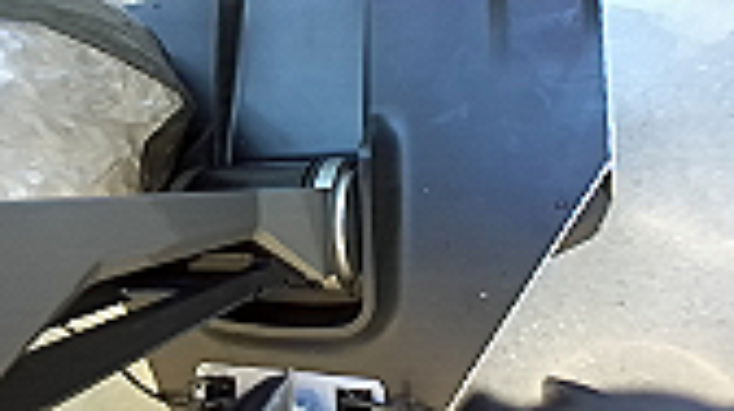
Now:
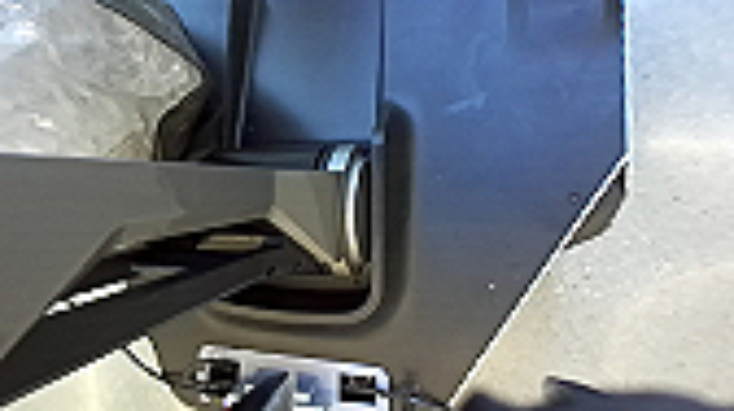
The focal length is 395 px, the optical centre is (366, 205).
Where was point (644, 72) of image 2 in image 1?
[636, 178]
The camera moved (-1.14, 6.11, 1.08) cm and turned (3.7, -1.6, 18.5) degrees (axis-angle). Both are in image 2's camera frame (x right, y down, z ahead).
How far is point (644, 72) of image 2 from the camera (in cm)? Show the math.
In image 1: (636, 178)
Lens distortion: small
With the camera's turn undone = (636, 178) rotated by (-3.7, 1.6, -18.5) degrees = (631, 116)
Disparity in y = 116 - 72 = 44 px
Pixels from centre = 116 - 205 = -89 px
Depth = (focal length × move down - pixels from centre × move ahead) / disparity = (395 × 6.11 - (-89) × 1.08) / 44 = (2413.45 - (-96.12)) / 44 = 2509.57 / 44 = 57.0 cm
